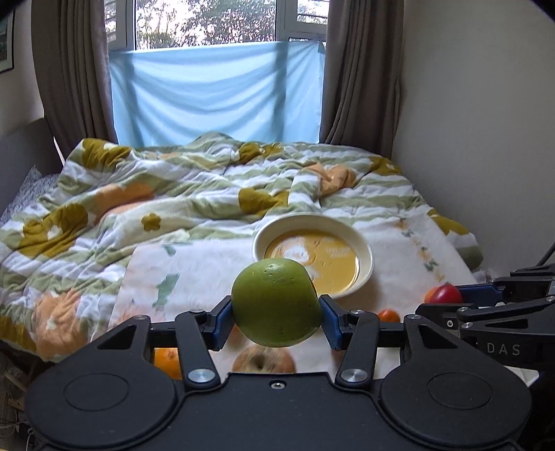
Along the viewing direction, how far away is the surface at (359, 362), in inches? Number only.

2.7

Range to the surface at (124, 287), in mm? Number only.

369

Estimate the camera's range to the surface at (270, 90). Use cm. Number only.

135.0

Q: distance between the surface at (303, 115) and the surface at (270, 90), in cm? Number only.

26.7

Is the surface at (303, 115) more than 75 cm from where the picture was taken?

Yes.

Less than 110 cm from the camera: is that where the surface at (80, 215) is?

Yes.

